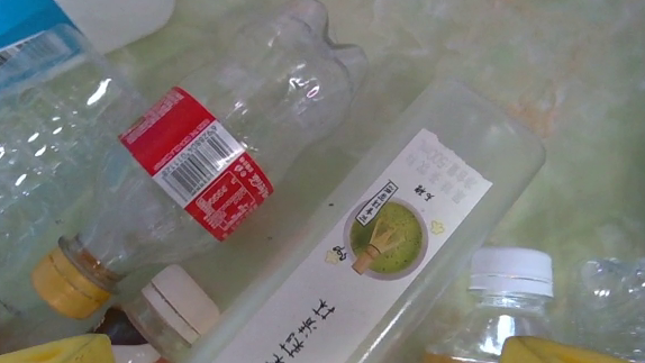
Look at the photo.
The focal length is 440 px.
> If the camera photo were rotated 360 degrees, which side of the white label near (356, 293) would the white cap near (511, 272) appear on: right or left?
Right
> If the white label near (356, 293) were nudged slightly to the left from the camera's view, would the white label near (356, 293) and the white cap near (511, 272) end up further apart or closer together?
Further apart
